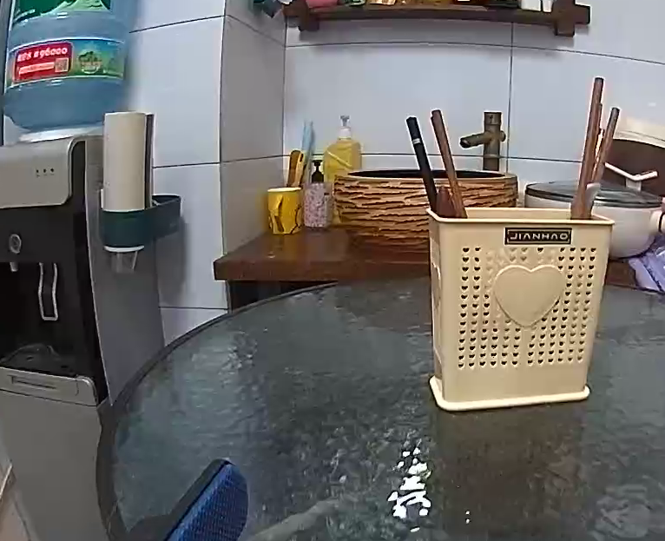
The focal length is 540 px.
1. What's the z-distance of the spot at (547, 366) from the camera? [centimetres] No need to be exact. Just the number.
40
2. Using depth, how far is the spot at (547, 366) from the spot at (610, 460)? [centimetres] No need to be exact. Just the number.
10
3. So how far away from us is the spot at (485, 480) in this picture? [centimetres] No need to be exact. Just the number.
32
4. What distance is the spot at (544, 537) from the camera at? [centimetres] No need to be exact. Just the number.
26
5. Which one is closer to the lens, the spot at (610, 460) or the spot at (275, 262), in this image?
spot at (610, 460)
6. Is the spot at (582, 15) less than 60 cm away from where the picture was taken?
no
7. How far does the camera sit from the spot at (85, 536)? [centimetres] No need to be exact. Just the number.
99
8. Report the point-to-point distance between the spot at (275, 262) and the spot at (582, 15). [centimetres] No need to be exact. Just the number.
97
